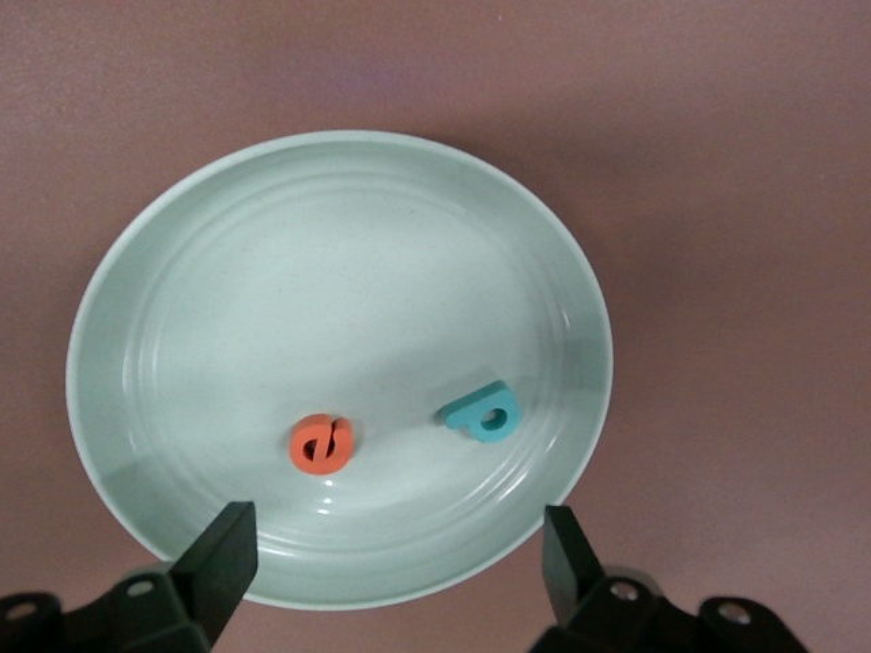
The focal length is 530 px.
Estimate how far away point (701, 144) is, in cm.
21.1
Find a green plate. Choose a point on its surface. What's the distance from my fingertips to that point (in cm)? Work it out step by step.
Where the fingertips would meet: at (404, 520), depth ≈ 16.4 cm
Green plate: at (176, 274), depth ≈ 18.3 cm
Forward = object depth − fingertip depth = 18.3 − 16.4 = 1.9 cm
Right of the fingertips ≈ -8.1 cm
Down from the fingertips ≈ -7.9 cm
Total distance = √(forward² + right² + down²) = √(1.9² + (-8.1)² + (-7.9)²) = 11.5 cm
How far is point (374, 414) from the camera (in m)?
0.223
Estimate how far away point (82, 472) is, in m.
0.215
